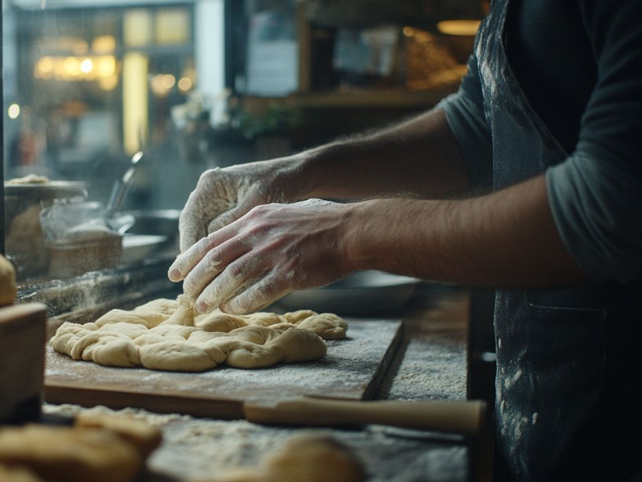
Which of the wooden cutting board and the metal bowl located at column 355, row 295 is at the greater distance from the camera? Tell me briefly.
The metal bowl, by depth.
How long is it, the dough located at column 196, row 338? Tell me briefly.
close to 314 mm
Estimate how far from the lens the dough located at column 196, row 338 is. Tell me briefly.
Roughly 1169 mm.
